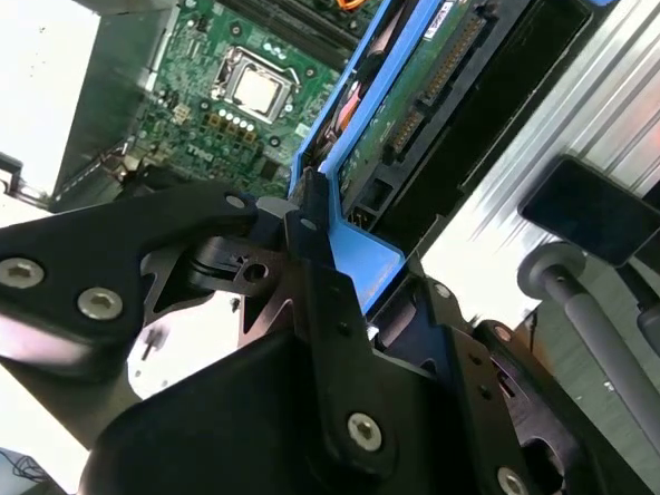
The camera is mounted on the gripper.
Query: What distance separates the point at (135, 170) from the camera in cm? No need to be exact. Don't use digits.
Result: thirty-eight centimetres
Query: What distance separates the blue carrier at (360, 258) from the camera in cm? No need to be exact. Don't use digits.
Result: fourteen centimetres
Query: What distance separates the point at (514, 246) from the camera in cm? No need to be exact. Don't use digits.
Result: fifty-three centimetres
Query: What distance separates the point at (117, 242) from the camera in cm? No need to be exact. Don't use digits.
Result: eight centimetres
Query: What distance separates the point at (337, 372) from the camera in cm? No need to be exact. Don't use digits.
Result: seven centimetres
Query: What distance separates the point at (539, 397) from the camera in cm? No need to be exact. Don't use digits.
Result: ten centimetres
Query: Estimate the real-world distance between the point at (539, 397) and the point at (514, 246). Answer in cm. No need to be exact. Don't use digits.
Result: forty-six centimetres
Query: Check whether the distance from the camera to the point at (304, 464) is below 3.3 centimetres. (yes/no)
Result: no
